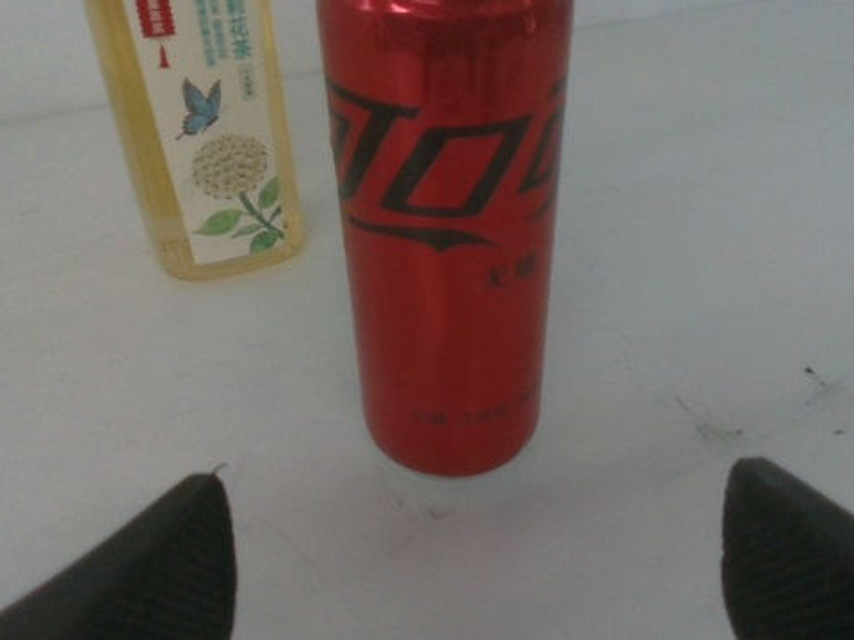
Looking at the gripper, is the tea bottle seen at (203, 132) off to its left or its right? Left
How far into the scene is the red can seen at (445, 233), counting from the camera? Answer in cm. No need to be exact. 19 cm
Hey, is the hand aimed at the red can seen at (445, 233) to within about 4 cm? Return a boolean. True
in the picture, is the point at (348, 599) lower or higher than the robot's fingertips Lower
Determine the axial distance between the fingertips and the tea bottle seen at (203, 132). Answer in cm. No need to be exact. 20 cm
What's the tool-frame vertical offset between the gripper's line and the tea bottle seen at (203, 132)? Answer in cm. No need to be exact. Up by 3 cm
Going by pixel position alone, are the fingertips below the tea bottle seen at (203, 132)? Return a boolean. True
